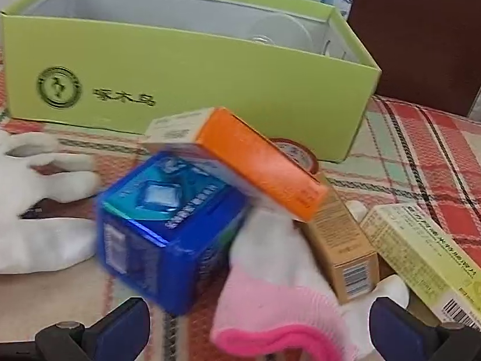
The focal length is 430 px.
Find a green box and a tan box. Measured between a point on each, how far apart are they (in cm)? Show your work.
Green box: at (117, 49), depth: about 27.1 cm
Tan box: at (346, 257), depth: about 20.9 cm
Difference in the image plane: about 19.0 cm
Depth difference = 27.1 - 20.9 = 6.2 cm
Distance = sqrt(difference in the image plane^2 + depth difference^2) = sqrt(19.0^2 + 6.2^2) = 20.0 cm
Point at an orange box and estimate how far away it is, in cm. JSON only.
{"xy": [214, 139], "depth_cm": 16.9}
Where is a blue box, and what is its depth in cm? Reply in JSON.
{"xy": [169, 220], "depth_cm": 19.0}
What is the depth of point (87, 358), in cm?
8.1
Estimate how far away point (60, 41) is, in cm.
26.1
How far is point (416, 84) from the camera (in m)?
0.496
